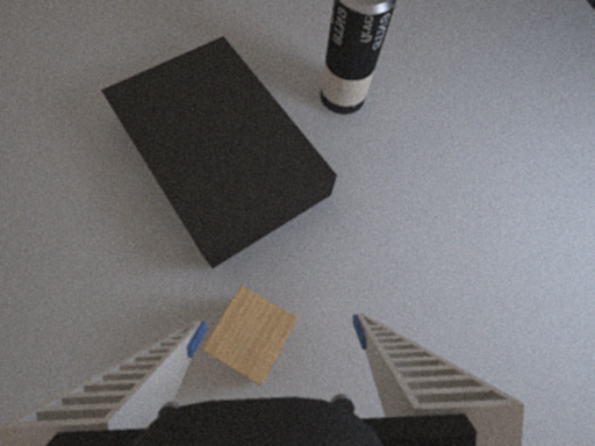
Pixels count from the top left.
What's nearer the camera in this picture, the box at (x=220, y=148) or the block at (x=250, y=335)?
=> the block
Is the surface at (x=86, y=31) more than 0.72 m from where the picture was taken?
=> nope
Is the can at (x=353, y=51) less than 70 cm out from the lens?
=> yep
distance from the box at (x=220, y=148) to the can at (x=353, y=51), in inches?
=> approximately 6.0 in
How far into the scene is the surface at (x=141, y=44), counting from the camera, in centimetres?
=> approximately 43.0 cm
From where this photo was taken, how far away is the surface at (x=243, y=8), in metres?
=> approximately 0.461 m
